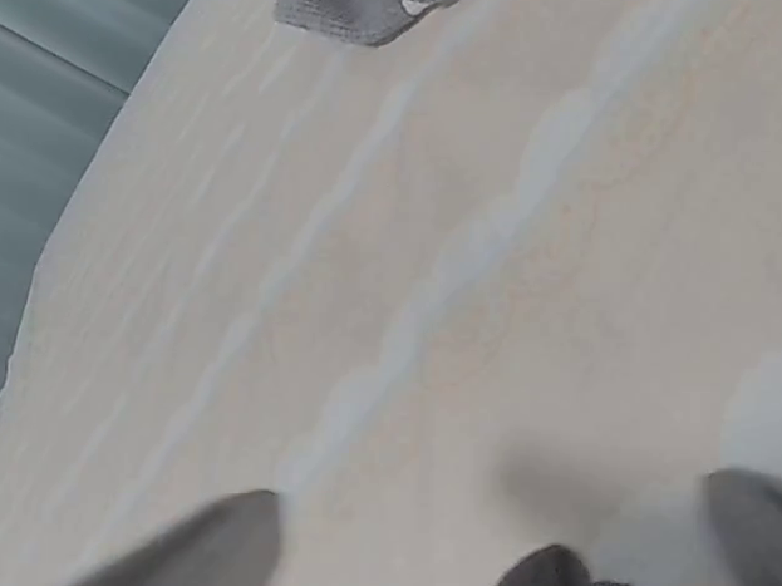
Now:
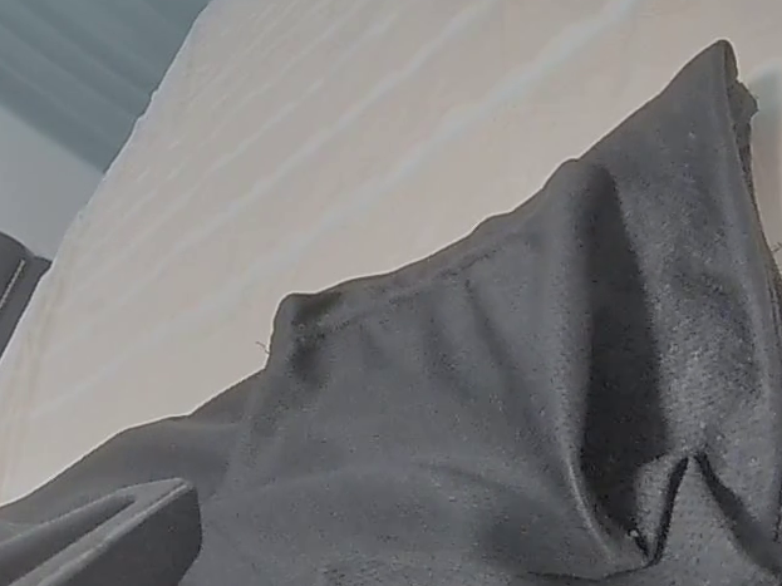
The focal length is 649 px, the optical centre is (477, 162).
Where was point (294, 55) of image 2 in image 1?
[102, 349]
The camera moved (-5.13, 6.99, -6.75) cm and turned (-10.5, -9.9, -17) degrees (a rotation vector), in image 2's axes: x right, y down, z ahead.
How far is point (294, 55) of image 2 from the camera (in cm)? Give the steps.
Same point in image 1: (102, 349)
Lens distortion: too large to triangulate
Depth ≈ 52.8 cm
